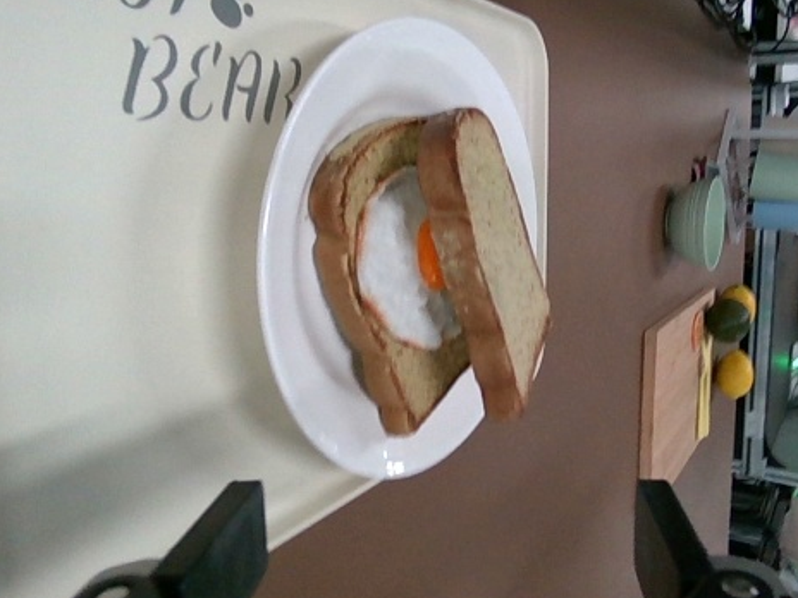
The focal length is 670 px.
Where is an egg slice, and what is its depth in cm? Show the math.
Location: (417, 315)
Edges: (376, 190), (420, 345)
Size in the image = sqrt((420 - 376)^2 + (345 - 190)^2) = 161 px
Physical size: about 7.8 cm
Distance from the camera = focal length * physical size / size in the image = 670 * 7.8 / 161 = 32.5 cm
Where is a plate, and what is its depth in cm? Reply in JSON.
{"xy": [406, 66], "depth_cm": 34.9}
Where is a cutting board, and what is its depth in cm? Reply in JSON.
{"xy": [678, 342], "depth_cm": 88.9}
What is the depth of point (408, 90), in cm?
35.7
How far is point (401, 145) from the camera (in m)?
0.312
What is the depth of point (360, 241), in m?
0.291
